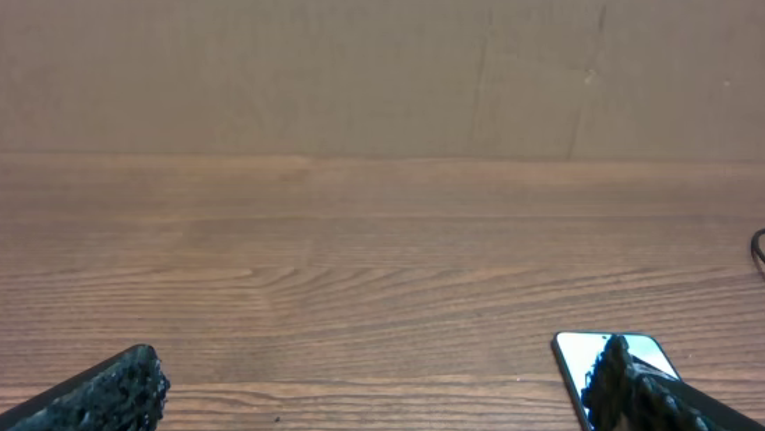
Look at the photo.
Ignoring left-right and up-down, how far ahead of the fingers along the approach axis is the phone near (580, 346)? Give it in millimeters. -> 177 mm
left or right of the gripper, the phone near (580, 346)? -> right
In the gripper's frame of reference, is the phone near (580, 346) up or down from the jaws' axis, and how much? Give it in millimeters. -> down 158 mm
